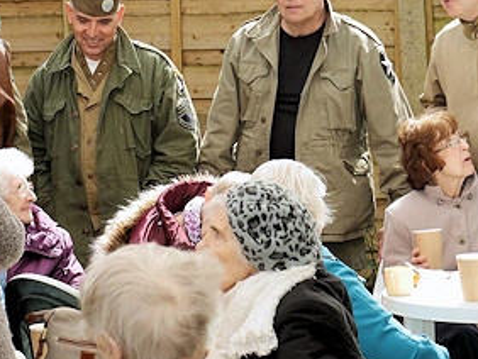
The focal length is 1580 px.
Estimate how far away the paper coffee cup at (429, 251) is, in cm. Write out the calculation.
Edges: (428, 228), (428, 269)
Real size ≈ 13.6 cm
Apparent size = 269 − 228 = 41 px
Distance from the camera = focal length × real size ÷ apparent size = 1580 × 13.6 ÷ 41 = 524.1 cm
